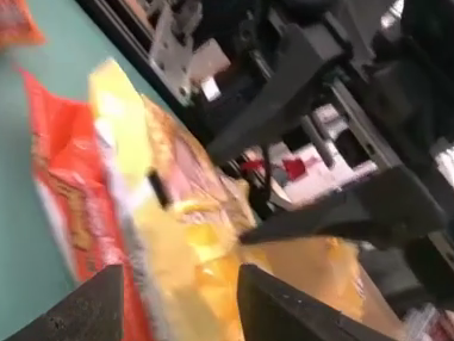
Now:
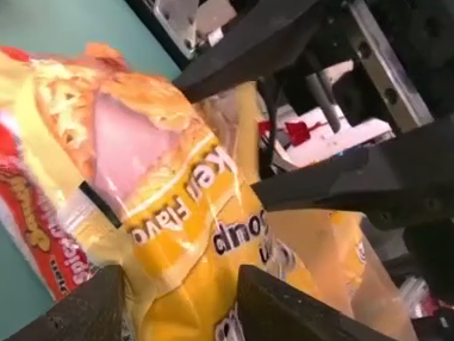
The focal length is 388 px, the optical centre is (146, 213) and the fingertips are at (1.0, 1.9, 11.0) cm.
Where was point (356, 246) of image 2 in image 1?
[355, 281]
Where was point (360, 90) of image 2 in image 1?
[352, 144]
